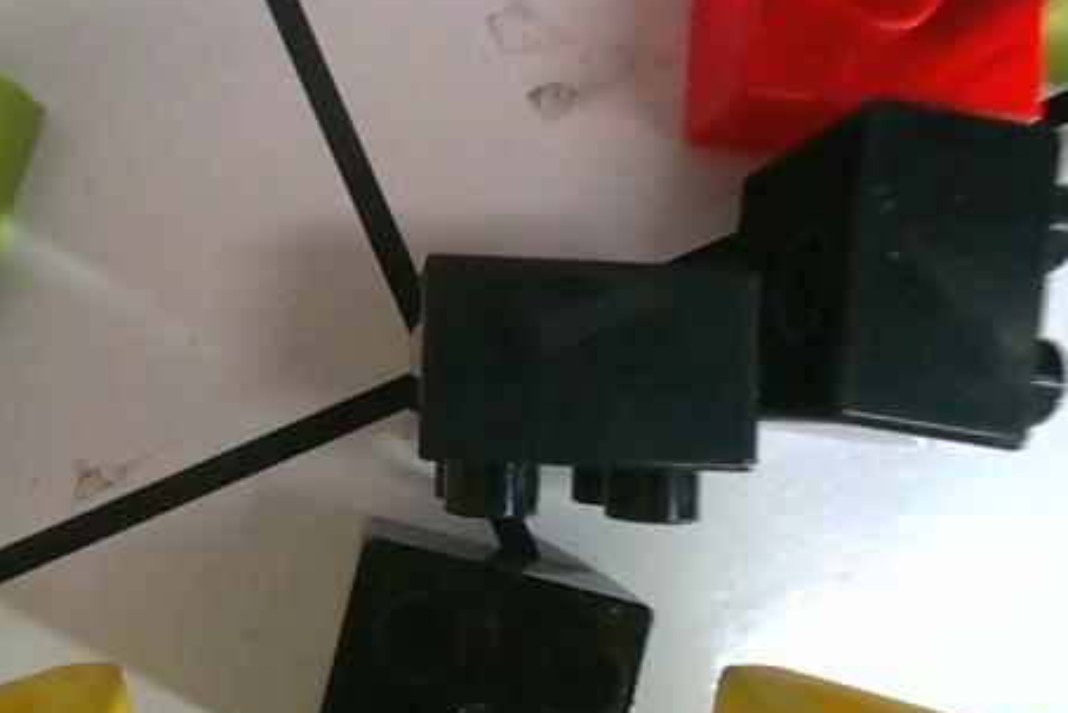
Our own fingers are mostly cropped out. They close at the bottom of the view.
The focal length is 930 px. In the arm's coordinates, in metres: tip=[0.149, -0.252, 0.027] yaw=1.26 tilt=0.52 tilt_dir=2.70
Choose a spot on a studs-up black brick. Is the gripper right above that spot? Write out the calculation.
Studs-up black brick: pixel (469, 707)
Spot straight below the gripper: (418, 709)
Error right in the image ≈ 0.005 m
Error up in the image ≈ 0.001 m
Image right, in the arm's axes = (cos(yaw), sin(yaw)) = (cos(1.26), sin(1.26)) = (0.306, 0.952)
Image up, in the arm's axes = (-sin(yaw), cos(yaw)) = (-0.952, 0.306)
Move = error right * image right + error up * image up = 0.005 * (0.306, 0.952) + 0.001 * (-0.952, 0.306) = (0.001, 0.005) m
New position = tip + move = (0.149, -0.252) + (0.001, 0.005) = (0.150, -0.247) m
Length of the move = sqrt(0.001^2 + 0.005^2) = 0.005 m
Lined up (within 0.02 m)? 0.005 < 0.02, so yes
